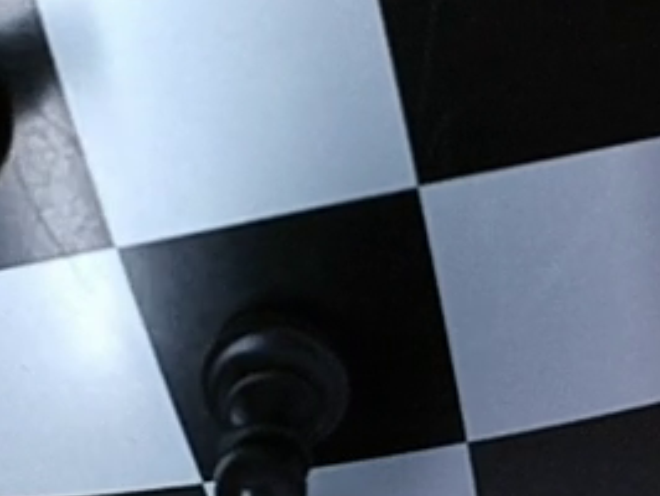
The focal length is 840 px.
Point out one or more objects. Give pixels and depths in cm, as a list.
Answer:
- black pawn [266, 415]: 7.9 cm

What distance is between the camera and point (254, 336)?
0.275 ft

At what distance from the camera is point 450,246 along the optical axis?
0.275 feet

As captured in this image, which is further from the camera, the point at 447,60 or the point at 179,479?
the point at 179,479

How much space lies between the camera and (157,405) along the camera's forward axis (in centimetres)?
9.3

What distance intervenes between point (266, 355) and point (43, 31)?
39 mm

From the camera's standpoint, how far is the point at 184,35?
0.250 ft

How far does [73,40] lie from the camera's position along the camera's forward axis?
3.01 inches

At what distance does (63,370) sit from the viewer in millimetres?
92

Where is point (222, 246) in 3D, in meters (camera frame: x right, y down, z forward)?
(-0.011, 0.000, 0.085)

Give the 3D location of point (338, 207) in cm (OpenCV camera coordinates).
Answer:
(0.1, -0.4, 8.3)

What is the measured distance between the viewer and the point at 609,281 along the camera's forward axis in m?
0.085

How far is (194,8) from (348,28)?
1.4cm

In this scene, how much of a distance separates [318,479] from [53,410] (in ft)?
0.105

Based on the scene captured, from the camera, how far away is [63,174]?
82 millimetres

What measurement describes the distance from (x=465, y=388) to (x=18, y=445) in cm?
5.4

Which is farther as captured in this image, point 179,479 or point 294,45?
point 179,479
